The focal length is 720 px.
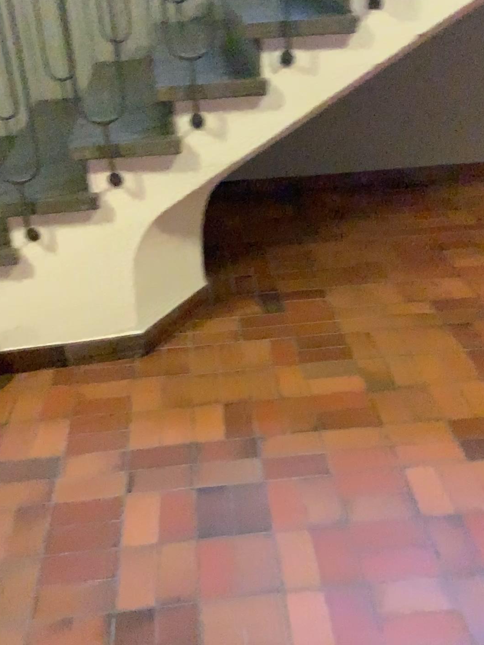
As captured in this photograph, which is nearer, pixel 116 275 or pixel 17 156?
pixel 116 275

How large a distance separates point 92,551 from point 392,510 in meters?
0.81

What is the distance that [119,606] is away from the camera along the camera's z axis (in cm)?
174

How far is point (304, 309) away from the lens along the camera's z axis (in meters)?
3.02

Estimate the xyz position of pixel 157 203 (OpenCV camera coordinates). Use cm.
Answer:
(-29, -41, 253)

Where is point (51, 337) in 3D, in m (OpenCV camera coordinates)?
(-0.71, 0.05, 2.70)

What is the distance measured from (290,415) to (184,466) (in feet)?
1.34

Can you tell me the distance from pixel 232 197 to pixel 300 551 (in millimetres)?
2727

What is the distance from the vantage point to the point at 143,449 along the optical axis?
2.27 m

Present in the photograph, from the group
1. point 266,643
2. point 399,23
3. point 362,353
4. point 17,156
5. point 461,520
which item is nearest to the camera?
point 266,643

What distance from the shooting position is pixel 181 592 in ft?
5.79

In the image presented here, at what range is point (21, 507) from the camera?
2062mm

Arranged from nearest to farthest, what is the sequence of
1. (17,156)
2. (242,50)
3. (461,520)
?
1. (461,520)
2. (242,50)
3. (17,156)

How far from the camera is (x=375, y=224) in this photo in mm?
3826

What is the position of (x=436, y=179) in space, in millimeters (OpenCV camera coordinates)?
(1175, -858, 4340)

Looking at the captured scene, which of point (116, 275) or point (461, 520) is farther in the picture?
point (116, 275)

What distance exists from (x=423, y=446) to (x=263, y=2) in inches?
68.3

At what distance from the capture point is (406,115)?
4201 millimetres

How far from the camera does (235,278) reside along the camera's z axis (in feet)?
10.9

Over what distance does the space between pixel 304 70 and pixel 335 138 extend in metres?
1.89

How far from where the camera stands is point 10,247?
2.50 meters

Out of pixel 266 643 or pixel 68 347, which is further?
pixel 68 347

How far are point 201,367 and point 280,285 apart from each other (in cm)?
73
